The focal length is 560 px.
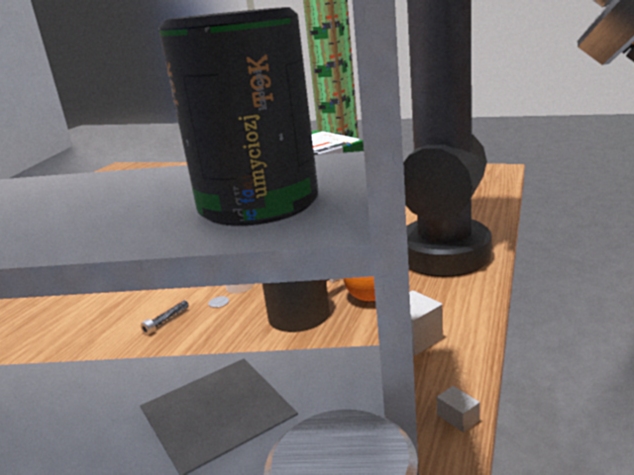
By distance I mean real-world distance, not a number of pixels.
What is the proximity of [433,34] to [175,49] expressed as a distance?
1.153ft

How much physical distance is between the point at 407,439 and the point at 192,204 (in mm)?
193

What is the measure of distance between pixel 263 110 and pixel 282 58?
0.028 m

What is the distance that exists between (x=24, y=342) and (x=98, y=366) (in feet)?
0.473

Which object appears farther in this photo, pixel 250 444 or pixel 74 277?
pixel 250 444

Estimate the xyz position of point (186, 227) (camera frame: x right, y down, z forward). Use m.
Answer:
(-0.074, -0.006, 0.325)

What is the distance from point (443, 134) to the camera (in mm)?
598

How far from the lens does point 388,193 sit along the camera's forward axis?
262 mm

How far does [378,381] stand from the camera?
0.460 meters

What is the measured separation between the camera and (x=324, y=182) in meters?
0.373

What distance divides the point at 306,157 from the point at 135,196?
0.140 meters

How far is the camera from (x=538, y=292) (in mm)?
1999

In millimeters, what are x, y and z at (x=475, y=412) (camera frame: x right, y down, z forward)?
(121, 133, 422)

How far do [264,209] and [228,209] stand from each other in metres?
0.020

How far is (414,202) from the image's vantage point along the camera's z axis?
0.629 metres

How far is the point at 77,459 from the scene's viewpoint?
42.1 centimetres

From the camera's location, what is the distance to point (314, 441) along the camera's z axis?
11.00 inches

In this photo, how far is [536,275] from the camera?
2.112 metres

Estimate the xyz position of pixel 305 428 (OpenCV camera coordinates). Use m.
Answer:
(-0.006, 0.098, 0.289)
